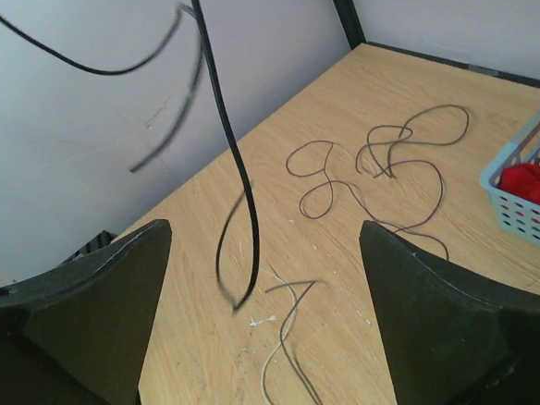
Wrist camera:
Looking down the gripper's axis, how far ahead of the tips is the blue basket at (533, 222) (inches)? Format: JSON
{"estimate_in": 4.5}
For alignment with the blue basket, is a left correction of the hand required? Format: JSON
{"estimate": false}
